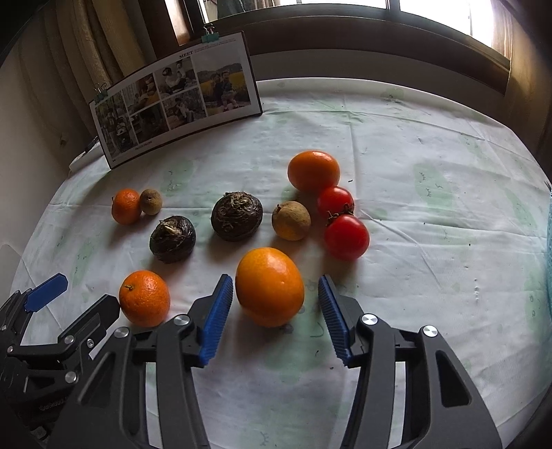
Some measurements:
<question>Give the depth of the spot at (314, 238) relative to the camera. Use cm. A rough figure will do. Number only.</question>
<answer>15</answer>
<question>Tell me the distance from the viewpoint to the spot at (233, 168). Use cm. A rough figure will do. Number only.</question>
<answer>21</answer>
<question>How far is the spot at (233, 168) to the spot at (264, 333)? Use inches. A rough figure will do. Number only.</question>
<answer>6</answer>
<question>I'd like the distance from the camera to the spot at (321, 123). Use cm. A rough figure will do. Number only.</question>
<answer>24</answer>
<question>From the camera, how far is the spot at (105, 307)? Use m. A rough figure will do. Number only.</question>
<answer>0.09</answer>
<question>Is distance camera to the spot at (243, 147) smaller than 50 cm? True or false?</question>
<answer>true</answer>
